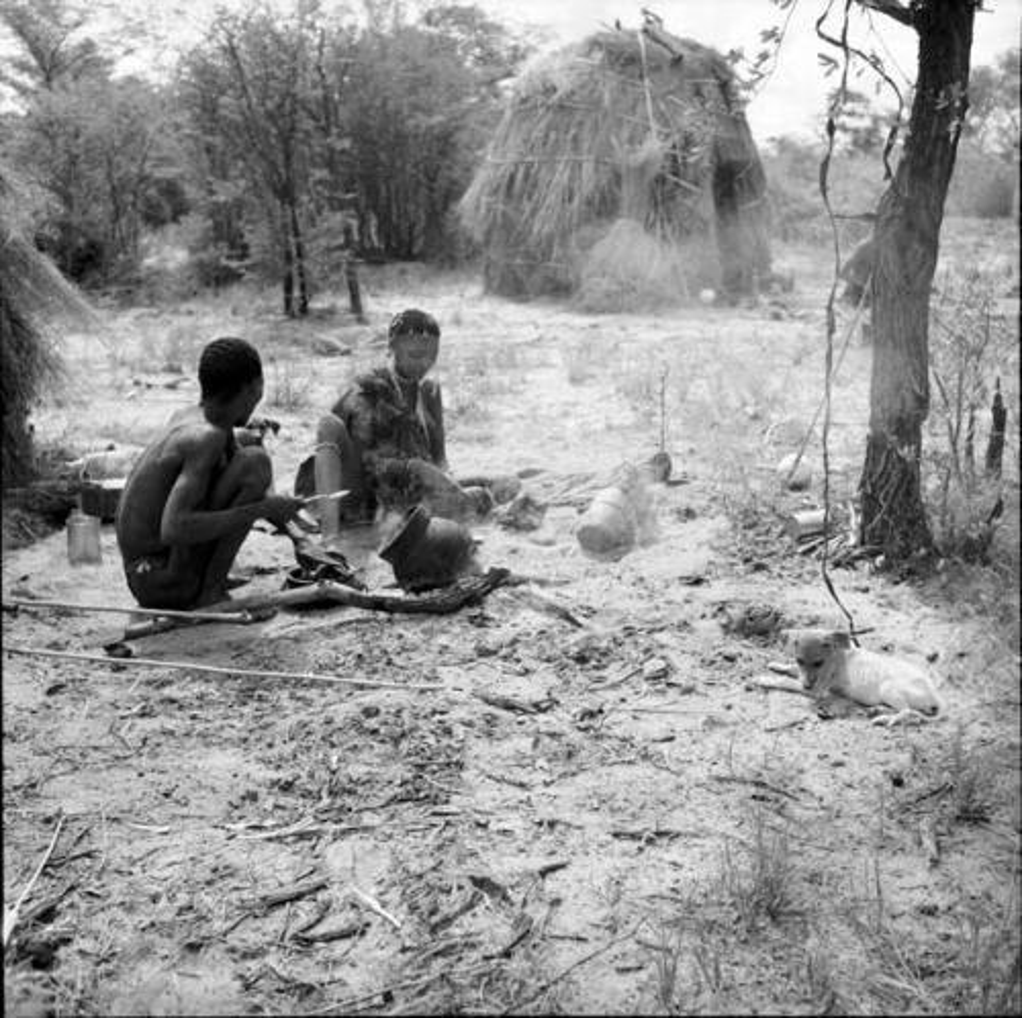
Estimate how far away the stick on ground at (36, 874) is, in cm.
233.1
